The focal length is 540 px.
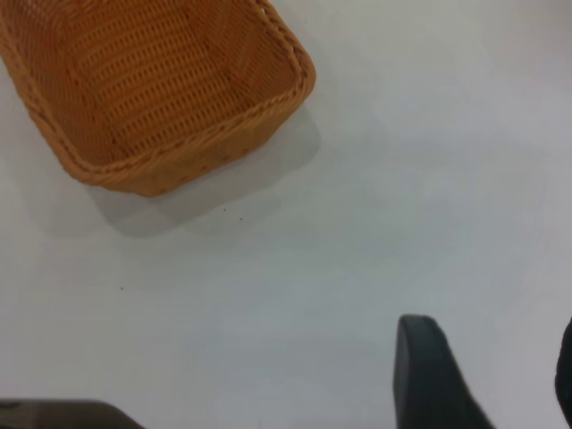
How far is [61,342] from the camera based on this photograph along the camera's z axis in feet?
1.344

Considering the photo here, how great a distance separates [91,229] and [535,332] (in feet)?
1.166

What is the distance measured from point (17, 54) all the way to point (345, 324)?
0.326m

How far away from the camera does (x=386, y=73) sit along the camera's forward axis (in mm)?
513

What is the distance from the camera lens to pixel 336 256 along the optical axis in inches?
17.16

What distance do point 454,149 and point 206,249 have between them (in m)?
0.232

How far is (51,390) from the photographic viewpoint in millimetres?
395

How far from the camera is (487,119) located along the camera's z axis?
0.490 m

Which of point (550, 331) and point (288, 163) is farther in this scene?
point (288, 163)

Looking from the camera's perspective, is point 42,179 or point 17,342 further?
point 42,179

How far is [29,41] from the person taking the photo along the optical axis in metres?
0.448

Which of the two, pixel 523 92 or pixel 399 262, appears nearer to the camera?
pixel 399 262

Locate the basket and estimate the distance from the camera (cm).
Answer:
(152, 86), 50.2 cm

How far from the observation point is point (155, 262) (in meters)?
0.436

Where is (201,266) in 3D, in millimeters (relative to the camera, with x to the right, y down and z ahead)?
(-64, 38, 434)

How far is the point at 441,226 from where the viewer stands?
446mm

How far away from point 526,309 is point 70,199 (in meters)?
0.376

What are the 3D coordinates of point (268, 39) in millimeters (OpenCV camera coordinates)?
(-10, -143, 435)
